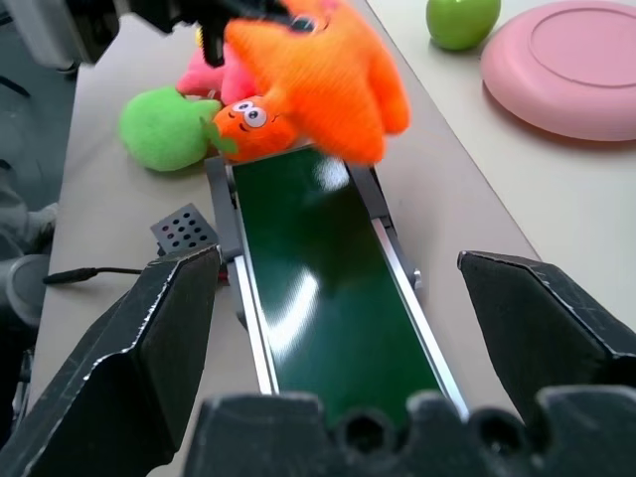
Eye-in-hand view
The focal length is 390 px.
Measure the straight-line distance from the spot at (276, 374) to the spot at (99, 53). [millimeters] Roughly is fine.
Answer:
It's about 190 mm.
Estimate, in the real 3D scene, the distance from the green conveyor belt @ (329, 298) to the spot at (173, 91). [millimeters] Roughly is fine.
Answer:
Just about 272 mm.
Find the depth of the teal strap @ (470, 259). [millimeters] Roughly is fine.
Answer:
I don't see a teal strap.
